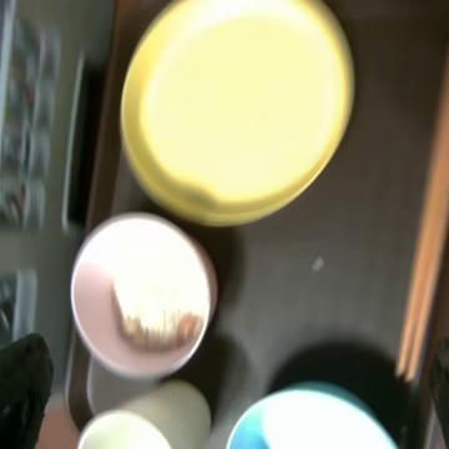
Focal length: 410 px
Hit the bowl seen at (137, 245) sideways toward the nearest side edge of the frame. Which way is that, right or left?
Left.
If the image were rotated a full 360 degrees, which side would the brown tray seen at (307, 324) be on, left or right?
Right.
